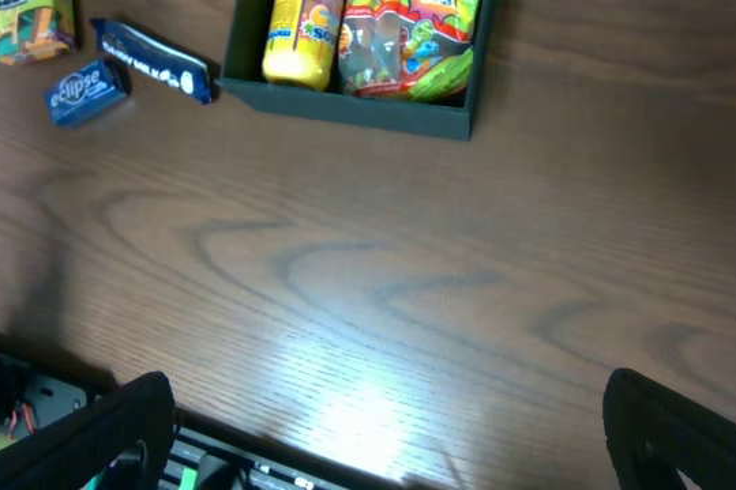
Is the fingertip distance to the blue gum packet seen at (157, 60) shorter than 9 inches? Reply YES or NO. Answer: NO.
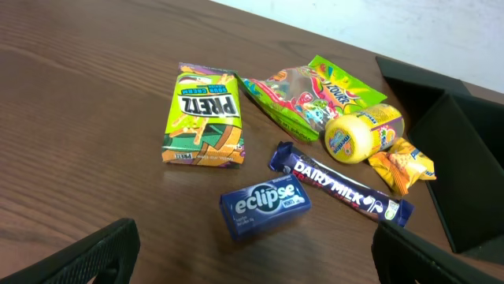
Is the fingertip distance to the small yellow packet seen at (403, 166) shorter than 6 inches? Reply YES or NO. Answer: NO.
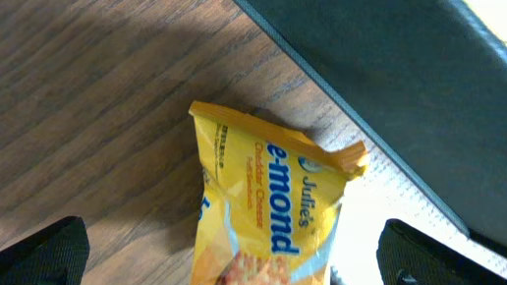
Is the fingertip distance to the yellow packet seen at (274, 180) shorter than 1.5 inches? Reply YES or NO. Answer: YES.
